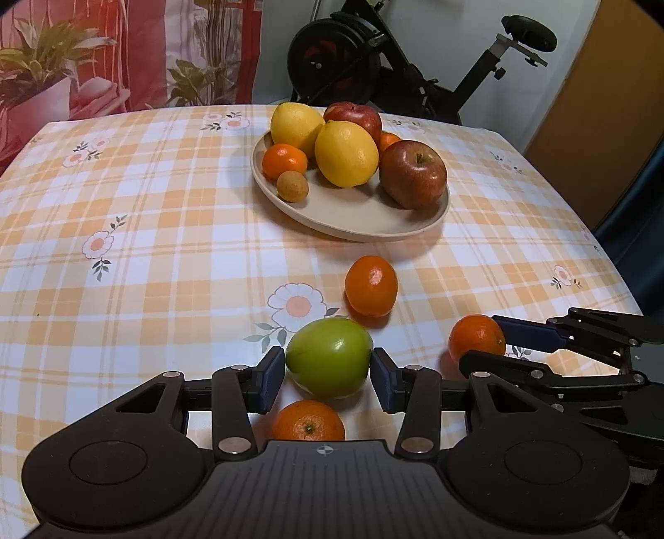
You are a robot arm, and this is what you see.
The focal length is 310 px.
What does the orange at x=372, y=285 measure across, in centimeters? Close to 3.5 cm.
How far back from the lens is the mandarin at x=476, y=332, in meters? Approximately 0.169 m.
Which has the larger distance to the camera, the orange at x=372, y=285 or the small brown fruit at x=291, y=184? The small brown fruit is further away.
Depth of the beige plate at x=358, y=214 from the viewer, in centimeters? Looks like 27.1 cm.
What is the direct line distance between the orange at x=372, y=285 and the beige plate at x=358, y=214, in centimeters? Estimated: 9.7 cm.
